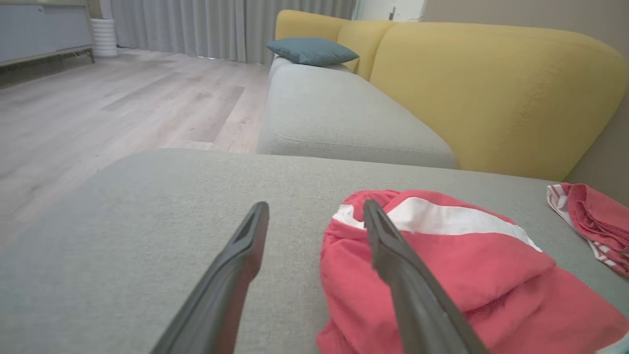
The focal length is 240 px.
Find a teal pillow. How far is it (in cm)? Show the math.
Location: (311, 50)
Edge pixels: (272, 51), (353, 51)
Span in the image = 353 − 272 = 81 px
True span ≈ 55.6 cm
Depth = focal length × true span / span in the image = 240 × 55.6 / 81 = 164.7 cm
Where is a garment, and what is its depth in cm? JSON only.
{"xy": [518, 296], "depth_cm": 18.9}
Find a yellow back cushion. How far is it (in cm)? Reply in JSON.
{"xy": [514, 89], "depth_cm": 57.0}
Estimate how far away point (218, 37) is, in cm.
314.2
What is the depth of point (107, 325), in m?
0.17
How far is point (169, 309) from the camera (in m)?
0.18
